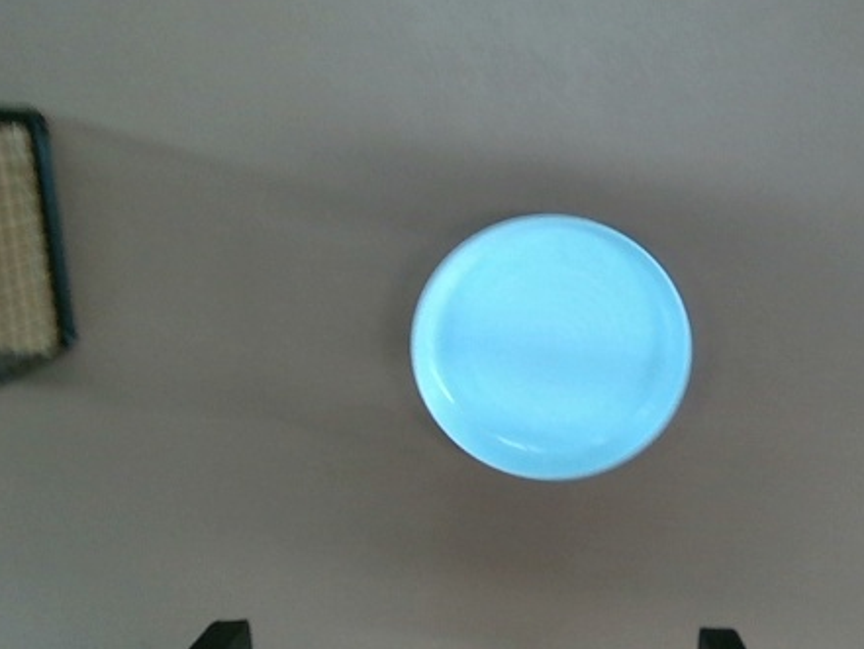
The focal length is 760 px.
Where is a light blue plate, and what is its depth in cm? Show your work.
Position in the image: (551, 346)
Endpoints: (412, 348), (690, 348)
Span in pixels = 690 - 412 = 278 px
True span ~ 18.6 cm
Distance = focal length * true span / span in pixels = 760 * 18.6 / 278 = 50.8 cm
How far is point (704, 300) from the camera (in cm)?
51.0
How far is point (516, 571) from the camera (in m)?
0.588
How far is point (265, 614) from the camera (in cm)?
60.9
